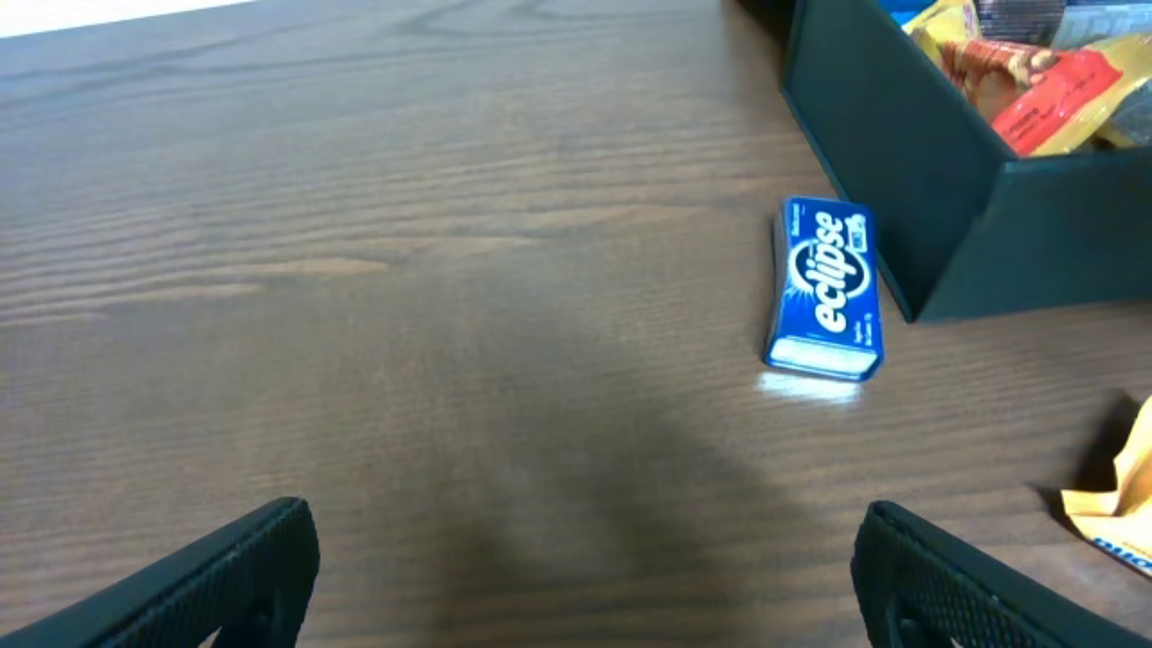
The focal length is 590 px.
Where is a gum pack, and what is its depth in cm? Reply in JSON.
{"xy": [828, 287], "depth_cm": 22.2}
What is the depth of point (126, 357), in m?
0.256
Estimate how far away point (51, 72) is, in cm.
43.1
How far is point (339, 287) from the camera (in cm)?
27.4
